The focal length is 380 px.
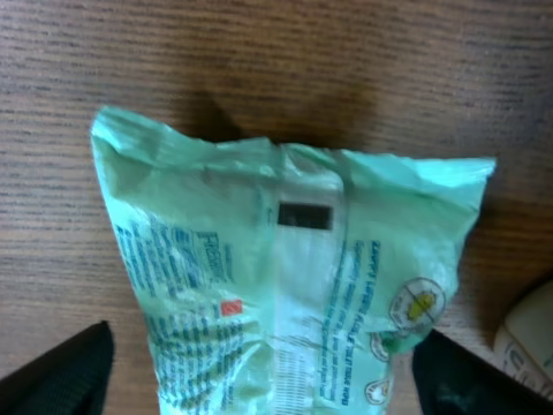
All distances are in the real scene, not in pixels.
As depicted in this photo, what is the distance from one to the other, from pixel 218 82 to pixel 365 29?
3.6 centimetres

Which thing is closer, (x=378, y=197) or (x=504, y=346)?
(x=378, y=197)

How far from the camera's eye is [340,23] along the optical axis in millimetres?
84

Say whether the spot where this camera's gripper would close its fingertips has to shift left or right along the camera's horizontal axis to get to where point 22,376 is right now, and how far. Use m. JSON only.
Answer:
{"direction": "left", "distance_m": 0.041}

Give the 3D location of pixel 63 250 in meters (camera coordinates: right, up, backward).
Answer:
(-0.066, -0.014, -0.114)

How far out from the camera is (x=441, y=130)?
0.100 meters

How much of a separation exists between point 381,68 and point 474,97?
0.085 feet

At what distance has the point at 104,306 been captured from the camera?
0.417 ft

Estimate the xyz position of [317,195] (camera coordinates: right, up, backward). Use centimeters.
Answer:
(0.8, 0.2, -7.8)

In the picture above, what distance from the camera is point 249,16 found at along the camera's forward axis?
0.083 meters

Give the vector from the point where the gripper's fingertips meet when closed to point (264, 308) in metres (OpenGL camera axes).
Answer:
(0.001, 0.012, 0.009)

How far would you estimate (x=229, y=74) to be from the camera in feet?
0.292

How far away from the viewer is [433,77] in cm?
9.3

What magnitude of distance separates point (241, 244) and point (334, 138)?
40mm

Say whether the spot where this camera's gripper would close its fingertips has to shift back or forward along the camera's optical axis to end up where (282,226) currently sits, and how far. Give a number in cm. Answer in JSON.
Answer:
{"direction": "back", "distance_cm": 1.7}

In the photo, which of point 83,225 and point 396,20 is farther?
point 83,225

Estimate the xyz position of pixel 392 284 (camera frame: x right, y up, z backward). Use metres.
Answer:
(0.025, -0.016, -0.081)

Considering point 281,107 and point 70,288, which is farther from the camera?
point 70,288

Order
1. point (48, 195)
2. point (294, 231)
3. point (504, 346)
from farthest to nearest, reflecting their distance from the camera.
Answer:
point (504, 346), point (48, 195), point (294, 231)

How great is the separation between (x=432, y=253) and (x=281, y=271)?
0.032 m

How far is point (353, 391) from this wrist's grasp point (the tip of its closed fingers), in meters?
0.026

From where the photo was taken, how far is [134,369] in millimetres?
146

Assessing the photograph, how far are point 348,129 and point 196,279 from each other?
0.054 meters

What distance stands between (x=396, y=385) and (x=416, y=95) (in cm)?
12.5

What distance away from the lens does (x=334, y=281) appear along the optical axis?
0.268ft

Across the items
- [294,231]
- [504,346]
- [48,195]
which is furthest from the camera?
[504,346]

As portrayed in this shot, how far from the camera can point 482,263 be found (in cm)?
12.6
